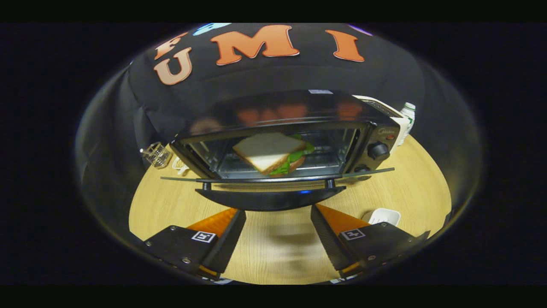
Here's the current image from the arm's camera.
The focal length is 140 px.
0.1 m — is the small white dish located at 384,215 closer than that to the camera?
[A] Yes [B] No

[B] No

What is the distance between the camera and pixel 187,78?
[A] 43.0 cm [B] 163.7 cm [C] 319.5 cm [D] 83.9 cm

[A] 43.0 cm

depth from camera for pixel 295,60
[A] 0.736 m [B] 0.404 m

[B] 0.404 m

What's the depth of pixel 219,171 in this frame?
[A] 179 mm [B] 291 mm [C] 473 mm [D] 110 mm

[B] 291 mm

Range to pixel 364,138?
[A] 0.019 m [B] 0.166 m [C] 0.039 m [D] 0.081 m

[B] 0.166 m

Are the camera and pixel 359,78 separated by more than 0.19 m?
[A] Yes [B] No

[A] Yes

